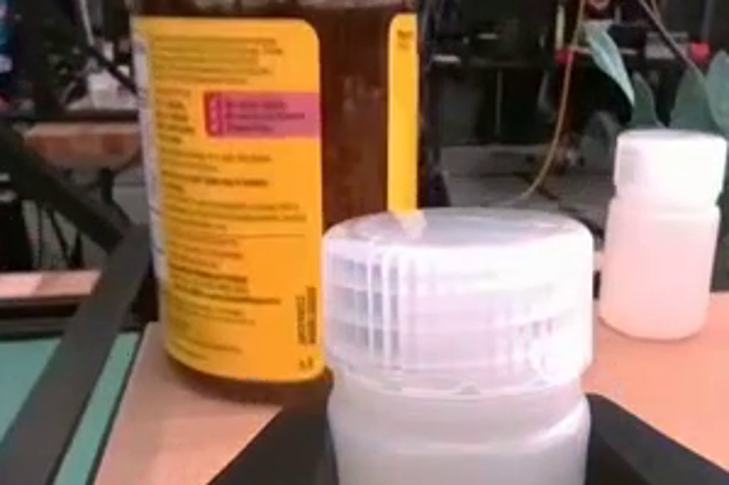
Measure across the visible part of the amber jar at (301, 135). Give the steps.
Real size: about 6.5 cm
Edge pixels: (145, 135), (415, 135)
Size in pixels = 415 - 145 = 270 px
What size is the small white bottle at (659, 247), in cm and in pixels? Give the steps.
Real size: about 6.2 cm
Edge pixels: (649, 336), (674, 130)
Size in pixels = sqrt((674 - 649)^2 + (336 - 130)^2) = 208 px
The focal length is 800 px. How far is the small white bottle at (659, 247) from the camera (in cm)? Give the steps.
Distance from the camera = focal length * real size / size in pixels = 800 * 6.2 / 208 = 23.8 cm
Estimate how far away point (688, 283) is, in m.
0.241
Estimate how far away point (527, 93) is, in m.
3.971
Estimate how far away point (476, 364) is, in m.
0.084
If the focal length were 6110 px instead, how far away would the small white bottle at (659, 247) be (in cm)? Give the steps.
Distance from the camera = focal length * real size / size in pixels = 6110 * 6.2 / 208 = 182.1 cm
